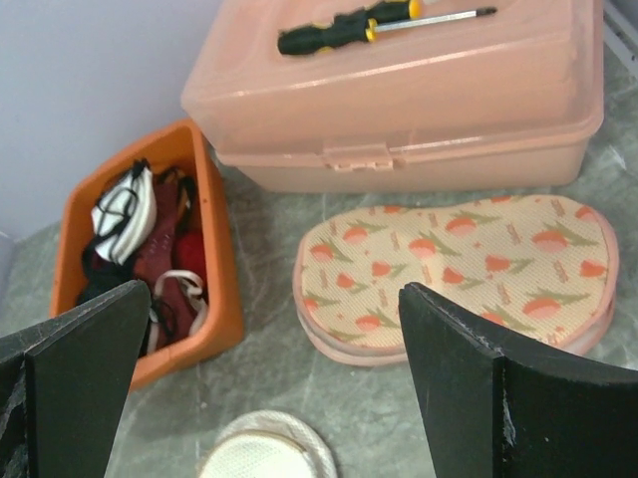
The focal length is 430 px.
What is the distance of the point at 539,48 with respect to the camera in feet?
1.079

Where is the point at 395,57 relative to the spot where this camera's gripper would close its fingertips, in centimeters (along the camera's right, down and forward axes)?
(8.1, -17.4, 22.6)

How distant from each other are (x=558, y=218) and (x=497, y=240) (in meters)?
0.057

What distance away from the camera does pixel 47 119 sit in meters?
0.684

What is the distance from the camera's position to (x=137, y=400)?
0.585 metres

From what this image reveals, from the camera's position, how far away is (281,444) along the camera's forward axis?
0.440m

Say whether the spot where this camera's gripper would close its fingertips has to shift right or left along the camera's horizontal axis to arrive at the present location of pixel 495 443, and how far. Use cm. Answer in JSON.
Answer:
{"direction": "right", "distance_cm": 4.9}

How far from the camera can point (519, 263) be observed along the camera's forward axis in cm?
43.3

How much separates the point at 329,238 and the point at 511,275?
0.667 ft

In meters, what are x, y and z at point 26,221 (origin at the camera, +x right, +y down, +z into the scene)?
(-0.634, -0.038, 0.889)

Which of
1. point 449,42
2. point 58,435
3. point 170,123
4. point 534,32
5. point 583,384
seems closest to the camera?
point 583,384

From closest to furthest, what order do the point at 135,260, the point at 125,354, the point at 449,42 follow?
the point at 125,354
the point at 449,42
the point at 135,260

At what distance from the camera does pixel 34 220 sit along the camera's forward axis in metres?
0.892

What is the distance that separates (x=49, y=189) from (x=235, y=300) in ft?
1.754

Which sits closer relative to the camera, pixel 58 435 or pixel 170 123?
pixel 58 435

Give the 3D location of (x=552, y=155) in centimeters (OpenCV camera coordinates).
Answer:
(21.9, -7.8, 41.9)

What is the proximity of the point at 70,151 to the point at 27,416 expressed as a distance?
798 millimetres

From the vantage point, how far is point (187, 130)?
0.635 m

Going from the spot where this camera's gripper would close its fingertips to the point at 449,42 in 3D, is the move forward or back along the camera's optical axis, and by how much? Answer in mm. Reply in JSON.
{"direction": "forward", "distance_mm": 208}

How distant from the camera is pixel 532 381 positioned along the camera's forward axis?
0.070 meters

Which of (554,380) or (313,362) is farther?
(313,362)

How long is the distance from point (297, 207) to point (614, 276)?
14.84 inches

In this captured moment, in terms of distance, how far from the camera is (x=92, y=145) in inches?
29.12

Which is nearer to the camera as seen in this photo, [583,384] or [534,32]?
[583,384]

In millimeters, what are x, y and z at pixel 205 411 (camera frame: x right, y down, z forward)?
(-143, 217, 534)

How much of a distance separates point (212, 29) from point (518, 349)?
1.785ft

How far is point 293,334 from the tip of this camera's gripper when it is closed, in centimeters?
39.7
